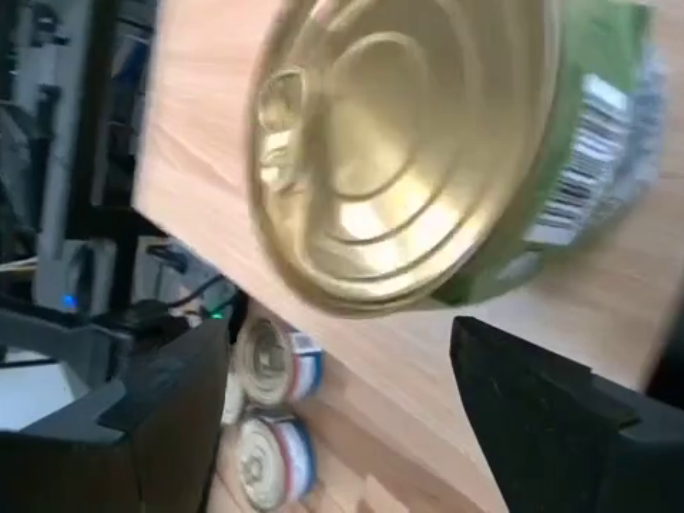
What's the planar correction from the current tool axis to the greenish label seen at column 565, row 157? Round it.
4 centimetres to the right, then 4 centimetres up
